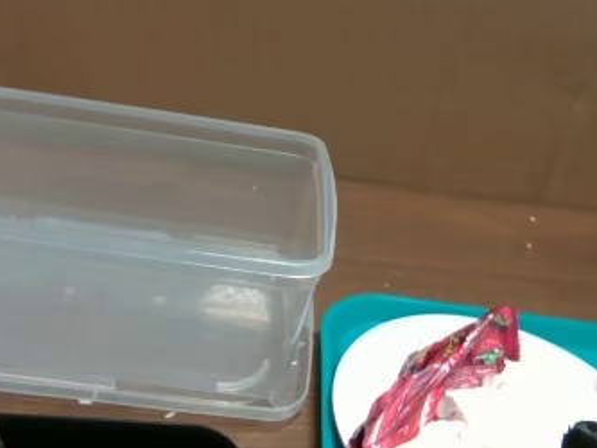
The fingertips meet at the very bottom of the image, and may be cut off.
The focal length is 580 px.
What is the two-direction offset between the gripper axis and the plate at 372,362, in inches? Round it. 2 to the right, 6 down
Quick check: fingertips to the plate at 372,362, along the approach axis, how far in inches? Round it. 8
